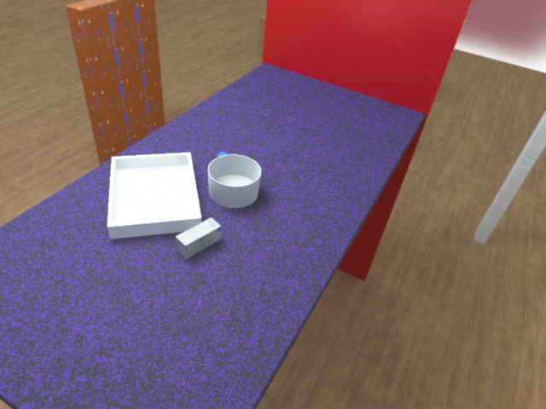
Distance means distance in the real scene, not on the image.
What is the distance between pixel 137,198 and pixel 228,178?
~226 mm
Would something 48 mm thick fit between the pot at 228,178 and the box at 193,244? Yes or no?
Yes
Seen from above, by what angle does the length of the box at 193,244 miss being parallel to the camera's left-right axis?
~44 degrees
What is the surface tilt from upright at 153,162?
~0 degrees
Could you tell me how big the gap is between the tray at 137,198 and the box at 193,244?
~15 mm
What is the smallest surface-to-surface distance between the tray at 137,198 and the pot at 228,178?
~31 mm
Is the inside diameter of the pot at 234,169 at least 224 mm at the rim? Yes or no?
No
